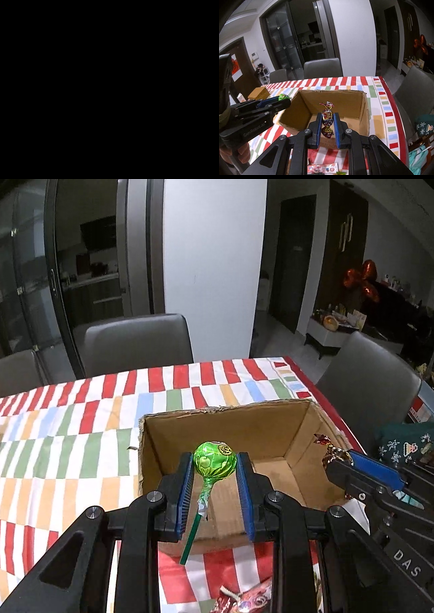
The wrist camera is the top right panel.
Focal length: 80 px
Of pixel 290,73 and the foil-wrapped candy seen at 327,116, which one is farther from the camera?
pixel 290,73
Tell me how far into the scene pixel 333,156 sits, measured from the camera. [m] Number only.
0.222
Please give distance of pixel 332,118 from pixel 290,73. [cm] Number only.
200.5
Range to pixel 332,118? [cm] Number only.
11.3
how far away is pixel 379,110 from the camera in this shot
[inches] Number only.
12.5
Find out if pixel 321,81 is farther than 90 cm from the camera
no
